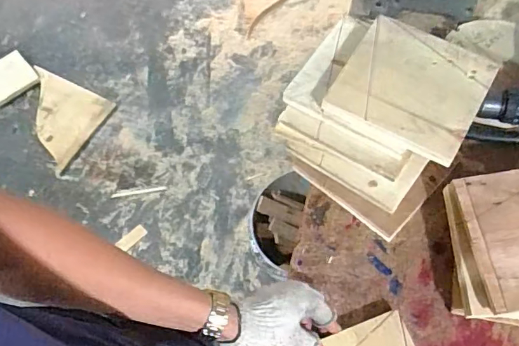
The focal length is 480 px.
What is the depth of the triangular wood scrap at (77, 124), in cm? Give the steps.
Endpoints: (57, 75), (57, 174)
Real span ≈ 35.3 cm
Apparent span = 174 - 75 = 99 px
Depth = focal length * real span / apparent span = 480 * 35.3 / 99 = 171.2 cm
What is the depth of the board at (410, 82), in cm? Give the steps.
Endpoints: (349, 54), (475, 117)
Real span ≈ 17.9 cm
Apparent span = sqrt((475 - 349)^2 + (117 - 54)^2) = 141 px
Depth = focal length * real span / apparent span = 480 * 17.9 / 141 = 60.9 cm
